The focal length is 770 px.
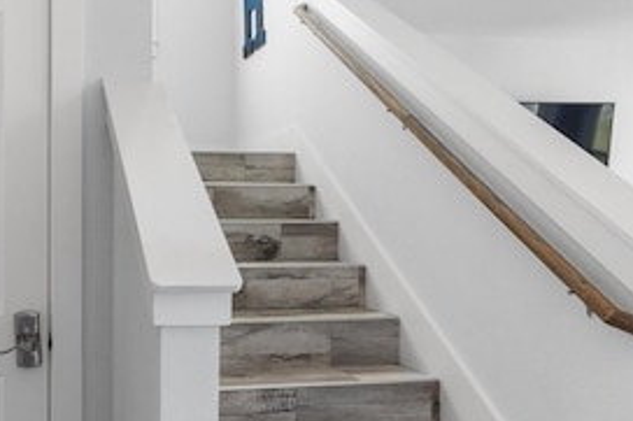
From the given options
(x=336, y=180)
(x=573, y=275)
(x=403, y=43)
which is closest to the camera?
(x=573, y=275)

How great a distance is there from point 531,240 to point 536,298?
0.25 m

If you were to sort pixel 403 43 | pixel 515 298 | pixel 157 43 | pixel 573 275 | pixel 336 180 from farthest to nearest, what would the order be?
1. pixel 157 43
2. pixel 336 180
3. pixel 403 43
4. pixel 515 298
5. pixel 573 275

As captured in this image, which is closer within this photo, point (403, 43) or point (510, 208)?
point (510, 208)

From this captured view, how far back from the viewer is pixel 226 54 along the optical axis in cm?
509

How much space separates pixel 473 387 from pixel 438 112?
0.87 meters

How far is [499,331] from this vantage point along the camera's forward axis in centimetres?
245

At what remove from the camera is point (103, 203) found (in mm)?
2405

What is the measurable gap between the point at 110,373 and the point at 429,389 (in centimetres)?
107

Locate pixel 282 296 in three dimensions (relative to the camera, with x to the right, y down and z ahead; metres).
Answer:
(-0.14, 0.34, 3.07)

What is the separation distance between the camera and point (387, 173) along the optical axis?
306 cm

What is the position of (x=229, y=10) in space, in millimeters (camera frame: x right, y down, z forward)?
(-591, -1320, 5102)

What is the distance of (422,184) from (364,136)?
1.73ft

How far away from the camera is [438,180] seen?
2712 mm

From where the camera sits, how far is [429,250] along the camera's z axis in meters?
2.80

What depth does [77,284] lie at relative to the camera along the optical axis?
2339 millimetres

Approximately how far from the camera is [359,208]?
10.8 feet

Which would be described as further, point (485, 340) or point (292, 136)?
point (292, 136)

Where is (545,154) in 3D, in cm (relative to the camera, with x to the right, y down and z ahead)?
(58, -14, 221)

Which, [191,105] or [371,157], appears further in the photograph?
[191,105]

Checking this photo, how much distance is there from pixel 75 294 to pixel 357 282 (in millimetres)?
1249

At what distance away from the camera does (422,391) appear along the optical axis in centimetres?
268

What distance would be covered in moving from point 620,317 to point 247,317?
132 cm
